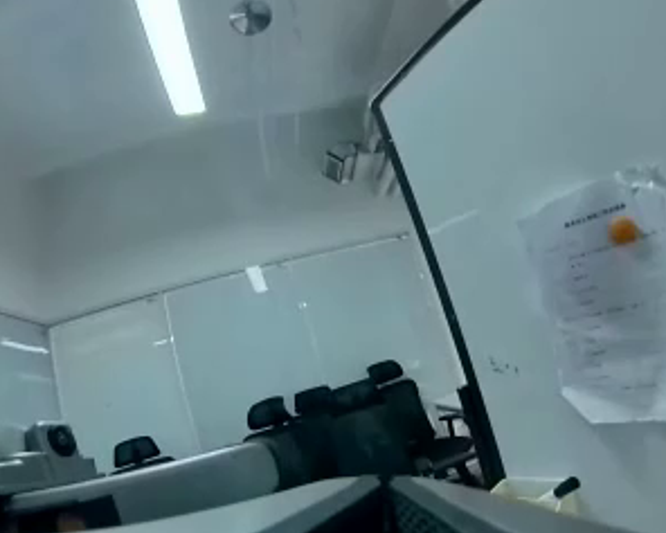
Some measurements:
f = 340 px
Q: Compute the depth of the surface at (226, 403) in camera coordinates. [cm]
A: The distance from the camera to the surface at (226, 403) is 248 centimeters.
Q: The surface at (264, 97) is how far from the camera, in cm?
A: In camera coordinates, the surface at (264, 97) has a depth of 266 centimeters.
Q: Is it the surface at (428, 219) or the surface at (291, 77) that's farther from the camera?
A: Ranking the surface at (428, 219) and the surface at (291, 77) by depth, the farther comes out as the surface at (291, 77).
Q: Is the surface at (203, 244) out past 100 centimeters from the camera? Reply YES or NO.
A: YES.
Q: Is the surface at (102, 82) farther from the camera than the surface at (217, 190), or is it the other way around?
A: Of the two, the surface at (102, 82) and the surface at (217, 190), the farther is the surface at (217, 190).
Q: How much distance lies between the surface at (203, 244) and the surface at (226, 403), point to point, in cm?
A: The surface at (226, 403) lies at a distance from the surface at (203, 244) of about 133 centimeters.
